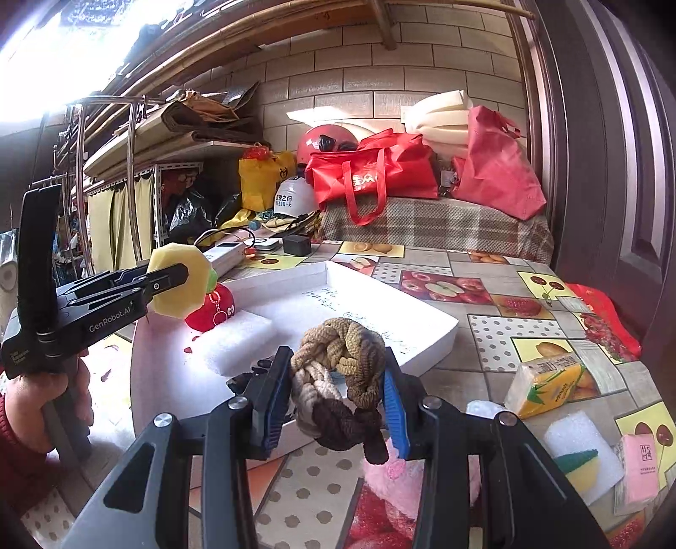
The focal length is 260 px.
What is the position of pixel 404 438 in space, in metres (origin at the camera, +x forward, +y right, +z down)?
(0.065, 0.020, 0.045)

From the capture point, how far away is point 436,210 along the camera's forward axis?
2.279 ft

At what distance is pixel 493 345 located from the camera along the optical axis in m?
0.27

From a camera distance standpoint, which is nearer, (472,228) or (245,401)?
(245,401)

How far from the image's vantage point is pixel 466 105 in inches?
23.78

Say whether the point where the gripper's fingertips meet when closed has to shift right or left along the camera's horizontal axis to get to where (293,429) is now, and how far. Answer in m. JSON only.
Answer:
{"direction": "left", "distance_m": 0.029}

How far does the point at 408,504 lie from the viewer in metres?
0.10

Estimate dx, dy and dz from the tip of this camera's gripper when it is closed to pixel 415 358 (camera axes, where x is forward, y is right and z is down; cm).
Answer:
(7.9, 6.7, 2.4)

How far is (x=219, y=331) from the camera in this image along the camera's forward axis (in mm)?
266

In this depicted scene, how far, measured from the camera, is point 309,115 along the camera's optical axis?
1.01 metres

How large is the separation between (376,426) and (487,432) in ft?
0.15

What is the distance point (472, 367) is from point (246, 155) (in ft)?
3.26

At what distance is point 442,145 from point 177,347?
2.922 feet

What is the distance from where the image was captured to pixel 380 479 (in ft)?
0.38

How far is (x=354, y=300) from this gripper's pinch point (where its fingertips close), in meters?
0.25

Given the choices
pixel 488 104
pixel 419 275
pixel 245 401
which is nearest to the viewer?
pixel 245 401

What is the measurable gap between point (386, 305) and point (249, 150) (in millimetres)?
882

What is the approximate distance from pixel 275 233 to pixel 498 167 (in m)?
0.78

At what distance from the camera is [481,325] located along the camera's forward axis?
31.4 centimetres

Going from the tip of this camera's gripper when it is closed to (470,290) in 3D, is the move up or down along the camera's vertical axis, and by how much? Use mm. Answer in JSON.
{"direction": "up", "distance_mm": 29}

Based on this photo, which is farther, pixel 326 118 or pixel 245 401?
pixel 326 118

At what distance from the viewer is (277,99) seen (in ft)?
3.34

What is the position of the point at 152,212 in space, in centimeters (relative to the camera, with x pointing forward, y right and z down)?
(92.3, -81.5, -33.3)

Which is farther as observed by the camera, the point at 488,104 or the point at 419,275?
the point at 488,104

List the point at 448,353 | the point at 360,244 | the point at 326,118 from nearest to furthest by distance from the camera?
the point at 448,353 → the point at 360,244 → the point at 326,118

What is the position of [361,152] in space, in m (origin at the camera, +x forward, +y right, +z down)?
(0.727, 0.080, -0.413)

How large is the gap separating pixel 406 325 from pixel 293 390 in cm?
22.9
